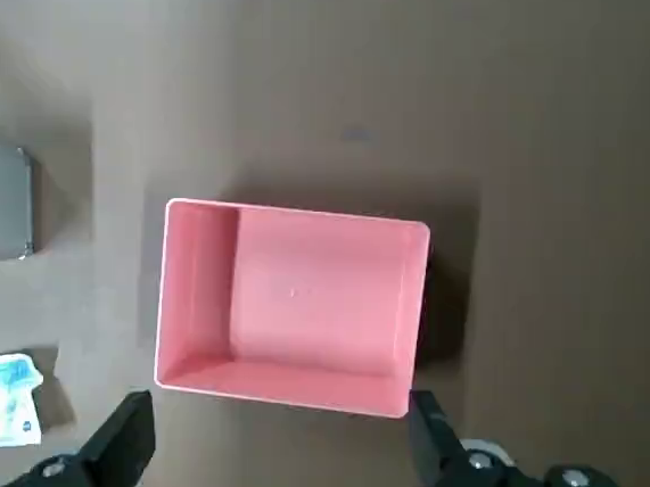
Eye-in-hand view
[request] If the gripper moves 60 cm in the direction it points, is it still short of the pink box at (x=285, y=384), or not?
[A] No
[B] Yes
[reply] A
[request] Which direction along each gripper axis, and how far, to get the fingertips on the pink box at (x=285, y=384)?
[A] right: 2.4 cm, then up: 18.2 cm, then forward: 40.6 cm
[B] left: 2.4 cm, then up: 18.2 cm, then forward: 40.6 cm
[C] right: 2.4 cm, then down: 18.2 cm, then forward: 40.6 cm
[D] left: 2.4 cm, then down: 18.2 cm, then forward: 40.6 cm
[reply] D
